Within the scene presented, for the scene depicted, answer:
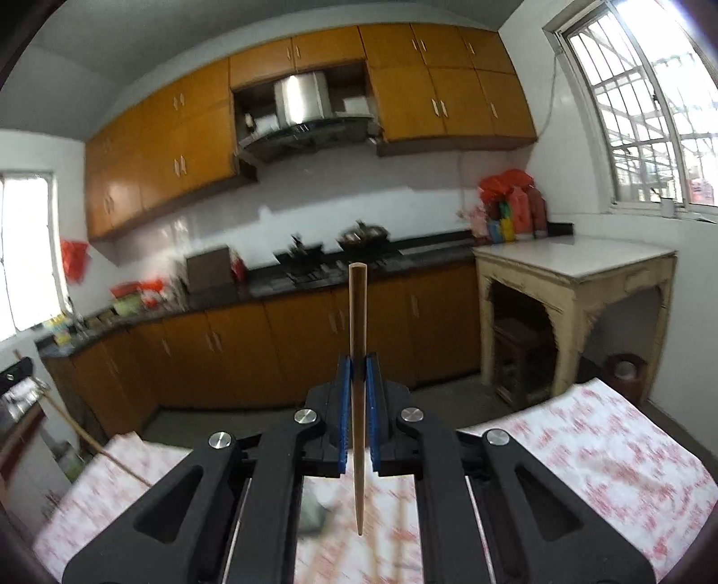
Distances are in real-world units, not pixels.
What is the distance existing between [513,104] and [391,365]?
1.931 m

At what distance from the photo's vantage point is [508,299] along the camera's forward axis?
4.586ft

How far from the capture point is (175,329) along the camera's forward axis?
144.2 centimetres

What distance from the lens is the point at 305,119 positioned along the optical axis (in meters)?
1.317

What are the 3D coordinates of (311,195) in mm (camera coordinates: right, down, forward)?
(-331, -677, 1854)

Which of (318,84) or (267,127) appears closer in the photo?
(318,84)

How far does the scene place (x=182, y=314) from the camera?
56.07 inches

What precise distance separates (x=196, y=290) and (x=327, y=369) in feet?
4.008

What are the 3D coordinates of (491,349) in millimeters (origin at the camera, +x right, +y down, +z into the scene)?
(742, 321, 1406)

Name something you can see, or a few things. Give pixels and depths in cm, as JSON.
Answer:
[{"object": "pale side table", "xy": [579, 279], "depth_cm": 59.1}]

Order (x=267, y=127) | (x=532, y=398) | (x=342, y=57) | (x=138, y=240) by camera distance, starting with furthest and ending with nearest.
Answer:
(x=138, y=240), (x=267, y=127), (x=342, y=57), (x=532, y=398)

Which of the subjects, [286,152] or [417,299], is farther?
[286,152]

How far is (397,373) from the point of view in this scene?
1.548 meters

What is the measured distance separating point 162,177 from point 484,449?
211.5 centimetres

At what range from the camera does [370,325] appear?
1.467 metres

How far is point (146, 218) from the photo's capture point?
1.689m

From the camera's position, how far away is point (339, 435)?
0.238 ft

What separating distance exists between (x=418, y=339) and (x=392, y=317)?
200 millimetres
